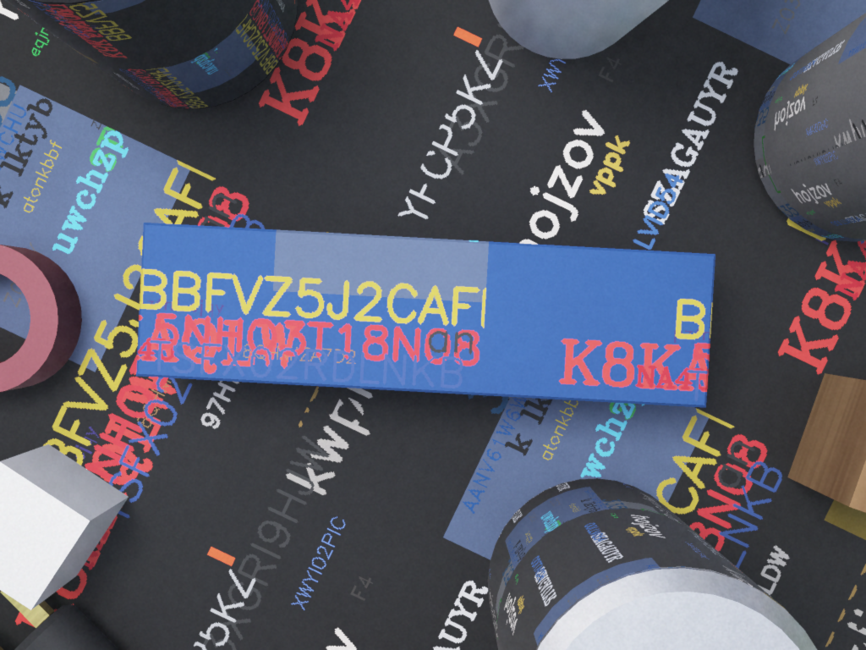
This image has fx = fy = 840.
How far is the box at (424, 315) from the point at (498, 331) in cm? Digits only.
2.3
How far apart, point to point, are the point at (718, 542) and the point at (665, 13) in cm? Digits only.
18.7
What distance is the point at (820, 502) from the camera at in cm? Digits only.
30.0
